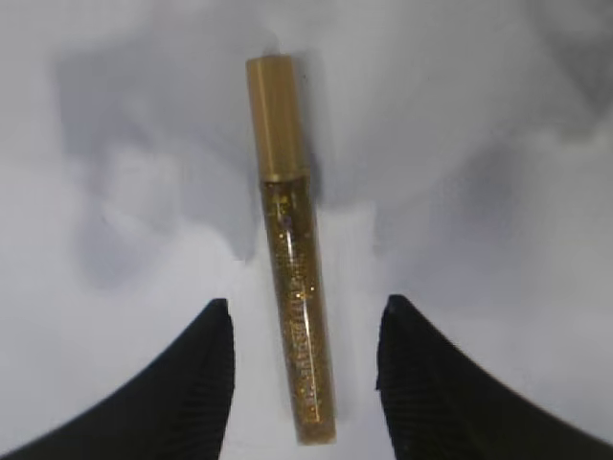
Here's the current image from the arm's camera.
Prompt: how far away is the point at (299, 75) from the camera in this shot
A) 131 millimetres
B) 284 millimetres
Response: A

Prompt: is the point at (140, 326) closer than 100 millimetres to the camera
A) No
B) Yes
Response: A

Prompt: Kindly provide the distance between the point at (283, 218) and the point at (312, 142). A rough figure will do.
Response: 24 millimetres

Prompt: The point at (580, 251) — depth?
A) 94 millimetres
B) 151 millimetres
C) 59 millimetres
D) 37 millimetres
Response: B

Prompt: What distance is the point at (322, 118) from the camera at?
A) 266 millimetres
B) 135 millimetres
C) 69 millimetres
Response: B

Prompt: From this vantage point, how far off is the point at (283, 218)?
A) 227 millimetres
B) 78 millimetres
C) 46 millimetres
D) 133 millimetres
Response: D

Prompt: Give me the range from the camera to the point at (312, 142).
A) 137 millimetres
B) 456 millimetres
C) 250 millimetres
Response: A

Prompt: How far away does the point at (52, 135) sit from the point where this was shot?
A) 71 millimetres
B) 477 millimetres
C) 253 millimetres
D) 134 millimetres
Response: D

